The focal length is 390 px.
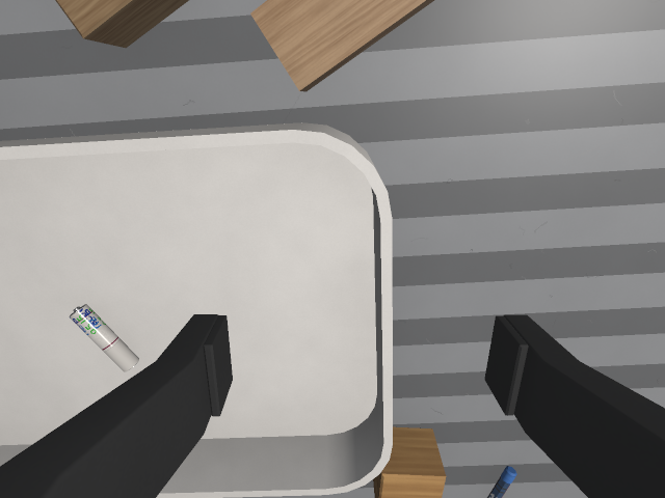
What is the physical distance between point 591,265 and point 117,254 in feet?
0.837

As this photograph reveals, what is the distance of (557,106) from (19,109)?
254 mm

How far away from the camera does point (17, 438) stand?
0.853 ft

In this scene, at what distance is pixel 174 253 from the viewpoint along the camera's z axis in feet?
0.687

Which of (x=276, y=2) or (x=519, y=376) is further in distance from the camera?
(x=276, y=2)

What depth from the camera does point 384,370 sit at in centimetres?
18.9

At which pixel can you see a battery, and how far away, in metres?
(104, 337), 0.219 metres

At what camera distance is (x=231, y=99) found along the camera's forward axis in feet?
0.601

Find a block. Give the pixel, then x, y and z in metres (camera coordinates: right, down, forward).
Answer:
(327, 31), at (-0.002, -0.079, 0.142)

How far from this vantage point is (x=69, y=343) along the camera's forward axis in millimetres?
232

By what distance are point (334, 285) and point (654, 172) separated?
169mm

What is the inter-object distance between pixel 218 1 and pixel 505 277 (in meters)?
0.195

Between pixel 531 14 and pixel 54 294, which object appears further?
pixel 54 294

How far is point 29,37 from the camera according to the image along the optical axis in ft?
0.575

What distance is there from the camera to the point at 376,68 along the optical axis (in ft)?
0.583

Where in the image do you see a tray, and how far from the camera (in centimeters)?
[207, 255], 20.9 centimeters

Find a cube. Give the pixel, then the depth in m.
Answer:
[411, 467], 0.227 m

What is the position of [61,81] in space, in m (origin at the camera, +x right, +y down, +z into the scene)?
(-0.126, -0.078, 0.182)

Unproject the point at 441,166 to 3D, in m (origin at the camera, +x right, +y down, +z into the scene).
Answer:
(0.054, -0.041, 0.193)

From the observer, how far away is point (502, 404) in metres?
0.104

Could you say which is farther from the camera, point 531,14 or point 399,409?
point 399,409
